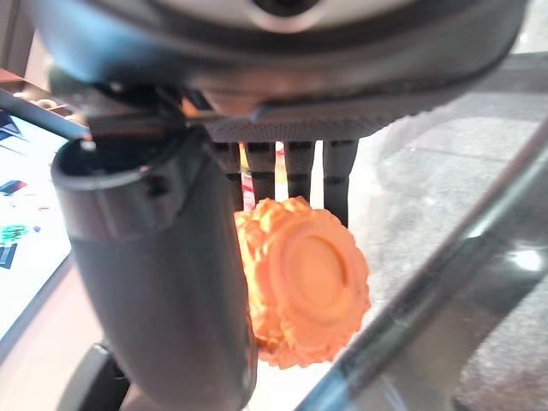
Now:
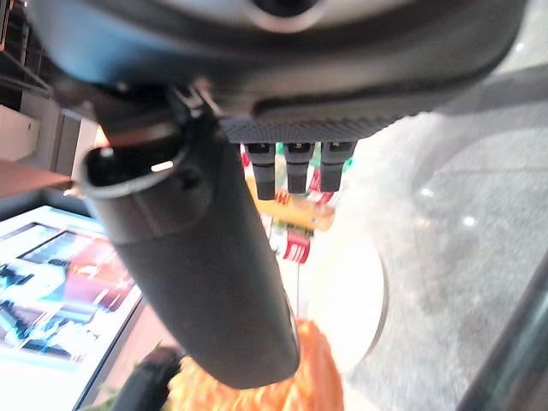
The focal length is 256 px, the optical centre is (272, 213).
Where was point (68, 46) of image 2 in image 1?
on the gripper
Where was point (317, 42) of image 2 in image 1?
on the gripper
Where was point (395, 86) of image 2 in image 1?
on the gripper
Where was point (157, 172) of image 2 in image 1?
moved
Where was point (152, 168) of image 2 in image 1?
moved
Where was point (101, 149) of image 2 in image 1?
on the gripper
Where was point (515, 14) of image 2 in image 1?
on the gripper
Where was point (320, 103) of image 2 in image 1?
on the gripper
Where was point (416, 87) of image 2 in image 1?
on the gripper
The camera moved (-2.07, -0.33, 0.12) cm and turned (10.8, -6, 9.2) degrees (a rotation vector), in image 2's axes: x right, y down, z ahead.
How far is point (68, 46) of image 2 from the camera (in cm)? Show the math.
In image 1: it moves with the camera, so can't triangulate
Depth ≈ 4.0 cm
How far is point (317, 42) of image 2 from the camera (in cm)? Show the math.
In image 1: it moves with the camera, so can't triangulate
Depth ≈ 3.9 cm
